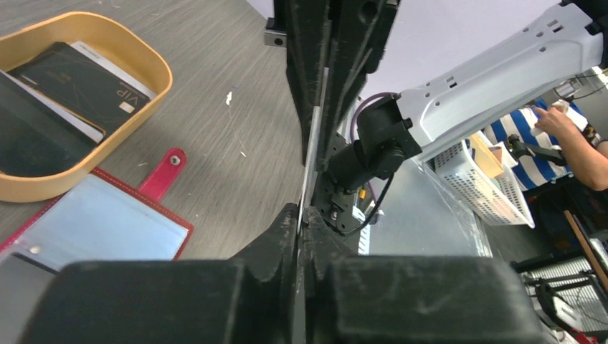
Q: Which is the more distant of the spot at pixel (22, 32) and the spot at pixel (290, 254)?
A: The spot at pixel (22, 32).
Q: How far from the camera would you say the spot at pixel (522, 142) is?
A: About 122.7 cm.
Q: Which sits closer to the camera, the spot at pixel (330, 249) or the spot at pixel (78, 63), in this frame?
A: The spot at pixel (330, 249).
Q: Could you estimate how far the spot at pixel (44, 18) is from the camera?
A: About 30.1 cm.
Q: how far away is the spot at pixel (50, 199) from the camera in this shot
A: About 23.1 cm.
